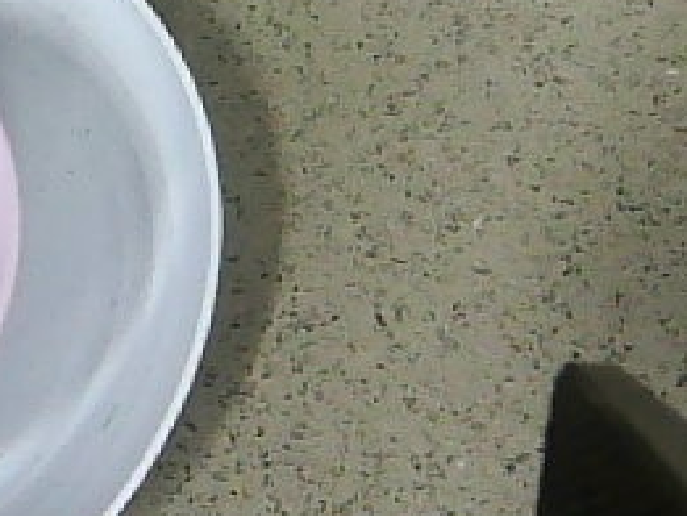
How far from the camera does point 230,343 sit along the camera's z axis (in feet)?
1.139

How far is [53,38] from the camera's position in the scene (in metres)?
0.364

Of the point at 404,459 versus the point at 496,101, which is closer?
the point at 404,459

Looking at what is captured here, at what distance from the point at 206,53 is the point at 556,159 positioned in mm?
104

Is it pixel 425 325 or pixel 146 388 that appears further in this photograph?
pixel 425 325

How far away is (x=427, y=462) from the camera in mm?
335

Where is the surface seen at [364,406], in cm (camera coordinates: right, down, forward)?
(0.5, 3.8, 34.0)

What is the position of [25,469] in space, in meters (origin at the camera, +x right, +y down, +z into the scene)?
(-0.080, 0.053, 0.329)

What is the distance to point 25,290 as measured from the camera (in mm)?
347

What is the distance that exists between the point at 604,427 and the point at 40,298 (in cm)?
26.0

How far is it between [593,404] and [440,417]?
0.756 feet

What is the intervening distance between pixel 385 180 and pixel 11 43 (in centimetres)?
11.5

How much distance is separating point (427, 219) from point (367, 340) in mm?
38

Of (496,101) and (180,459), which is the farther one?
(496,101)

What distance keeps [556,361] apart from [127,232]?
0.116 meters

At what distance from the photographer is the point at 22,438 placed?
333 millimetres

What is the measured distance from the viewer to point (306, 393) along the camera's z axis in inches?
13.47

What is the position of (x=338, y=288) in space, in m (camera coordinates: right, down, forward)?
(-0.001, 0.008, 0.351)

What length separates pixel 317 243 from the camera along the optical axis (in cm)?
35.5

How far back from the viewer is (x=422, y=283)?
1.150 feet

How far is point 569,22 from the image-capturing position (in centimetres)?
37.5
